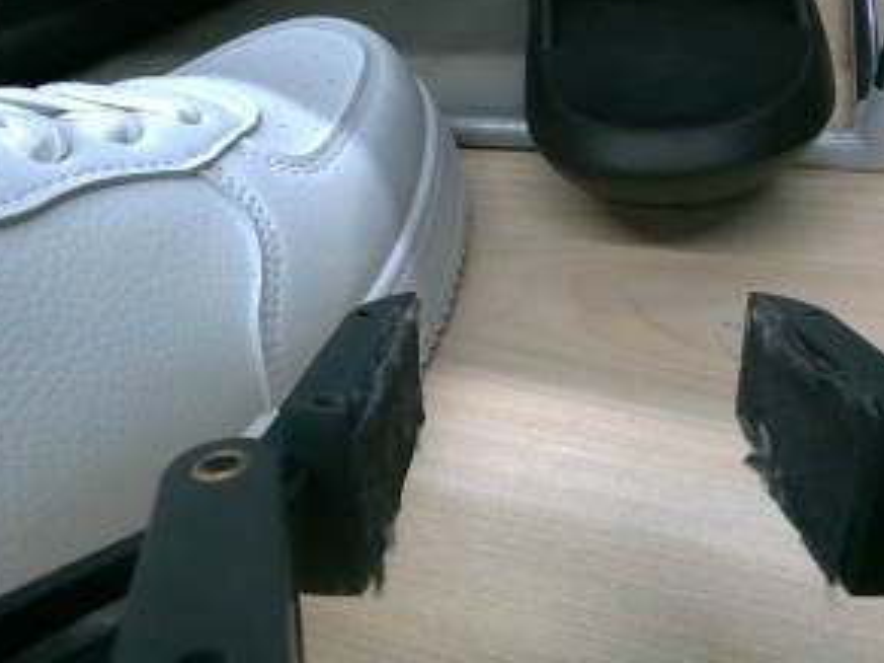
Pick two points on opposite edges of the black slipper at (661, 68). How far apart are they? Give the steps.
Physical size ≈ 8.7 cm
Edge pixels: (527, 68), (830, 68)
Apparent size = 830 - 527 = 303 px
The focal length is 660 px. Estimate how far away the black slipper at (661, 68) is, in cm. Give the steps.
Distance = focal length · physical size / apparent size = 660 · 8.7 / 303 = 19.0 cm
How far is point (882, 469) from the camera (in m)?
0.068
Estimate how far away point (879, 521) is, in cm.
7.0
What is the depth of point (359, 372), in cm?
7.8
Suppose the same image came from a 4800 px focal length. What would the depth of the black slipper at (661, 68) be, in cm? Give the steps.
Distance = focal length · physical size / apparent size = 4800 · 8.7 / 303 = 137.8 cm
